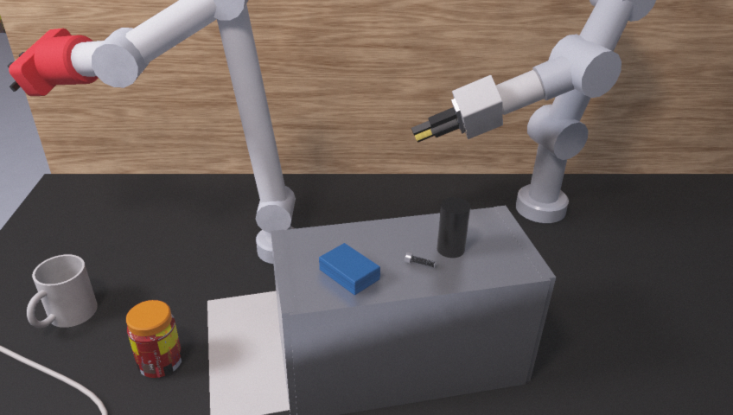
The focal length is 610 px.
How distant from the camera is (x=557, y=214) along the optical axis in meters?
1.15

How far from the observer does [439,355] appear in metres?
0.77

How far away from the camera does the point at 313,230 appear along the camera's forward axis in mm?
810

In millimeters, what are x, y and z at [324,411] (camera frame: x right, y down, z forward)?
(-54, 262, 785)

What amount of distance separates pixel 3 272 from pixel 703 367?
1098mm

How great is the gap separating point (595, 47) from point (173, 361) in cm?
74.7

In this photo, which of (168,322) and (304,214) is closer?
(168,322)

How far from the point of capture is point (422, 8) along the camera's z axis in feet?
3.77

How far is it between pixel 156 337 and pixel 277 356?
0.17 m

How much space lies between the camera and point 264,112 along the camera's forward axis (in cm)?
90.9

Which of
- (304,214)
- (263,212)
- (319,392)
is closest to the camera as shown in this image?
(319,392)

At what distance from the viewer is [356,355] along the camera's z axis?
73.8 centimetres

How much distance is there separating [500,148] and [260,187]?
582 millimetres

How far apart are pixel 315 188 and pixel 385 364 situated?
557mm

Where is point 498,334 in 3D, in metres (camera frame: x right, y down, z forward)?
(0.166, 0.159, 0.770)

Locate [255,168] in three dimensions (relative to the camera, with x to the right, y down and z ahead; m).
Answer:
(-0.174, -0.062, 0.957)

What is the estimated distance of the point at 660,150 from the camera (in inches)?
52.64

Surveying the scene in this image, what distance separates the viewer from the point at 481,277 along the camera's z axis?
737 mm

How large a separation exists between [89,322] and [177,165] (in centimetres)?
48.1

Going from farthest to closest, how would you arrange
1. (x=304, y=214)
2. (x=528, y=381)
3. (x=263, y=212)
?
(x=304, y=214) > (x=263, y=212) > (x=528, y=381)

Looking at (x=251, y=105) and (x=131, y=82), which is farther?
(x=251, y=105)

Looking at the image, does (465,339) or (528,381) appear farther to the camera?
(528,381)

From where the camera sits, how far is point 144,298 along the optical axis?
97.0 centimetres
